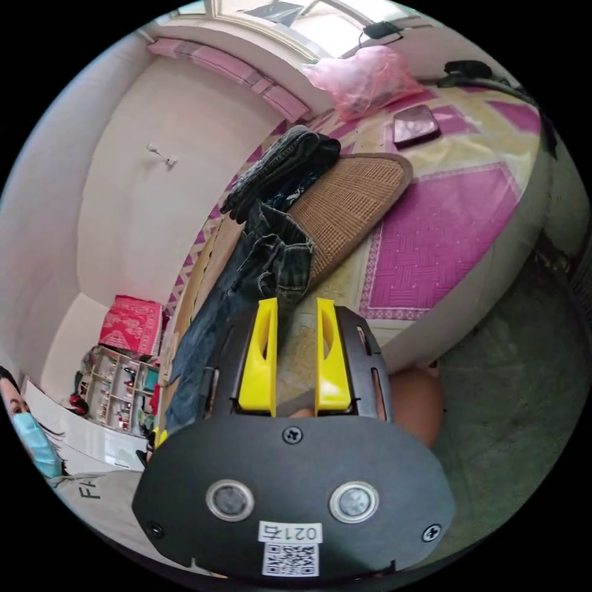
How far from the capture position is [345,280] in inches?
9.53

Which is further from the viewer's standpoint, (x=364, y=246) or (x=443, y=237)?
(x=364, y=246)

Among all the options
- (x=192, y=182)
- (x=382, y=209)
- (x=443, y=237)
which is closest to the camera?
(x=443, y=237)

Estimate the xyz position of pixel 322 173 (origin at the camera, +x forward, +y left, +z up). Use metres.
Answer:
(0.426, -0.066, 0.375)

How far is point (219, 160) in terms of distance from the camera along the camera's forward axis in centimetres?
145.5

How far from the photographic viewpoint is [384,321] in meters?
0.184

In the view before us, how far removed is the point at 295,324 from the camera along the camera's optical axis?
0.910 feet

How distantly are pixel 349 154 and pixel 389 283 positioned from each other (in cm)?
40.6

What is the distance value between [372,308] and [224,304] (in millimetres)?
399

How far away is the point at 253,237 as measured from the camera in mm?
492

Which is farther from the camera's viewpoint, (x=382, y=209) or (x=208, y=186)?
(x=208, y=186)

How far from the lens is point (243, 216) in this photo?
22.53 inches

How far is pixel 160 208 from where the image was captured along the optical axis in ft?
5.232

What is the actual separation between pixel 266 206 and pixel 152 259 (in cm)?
258.6

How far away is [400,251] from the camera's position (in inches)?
7.63

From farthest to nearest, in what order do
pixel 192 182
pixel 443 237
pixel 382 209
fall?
1. pixel 192 182
2. pixel 382 209
3. pixel 443 237

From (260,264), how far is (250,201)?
0.990 feet

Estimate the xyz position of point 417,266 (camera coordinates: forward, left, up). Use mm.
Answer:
(173, -135, 42)

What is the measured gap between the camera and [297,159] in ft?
1.273

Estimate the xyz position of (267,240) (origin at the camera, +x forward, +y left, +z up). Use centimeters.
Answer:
(36.3, 7.0, 13.6)

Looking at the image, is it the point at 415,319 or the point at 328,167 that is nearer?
the point at 415,319

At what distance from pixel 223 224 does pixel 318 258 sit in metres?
1.613

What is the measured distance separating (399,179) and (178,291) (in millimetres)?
3071
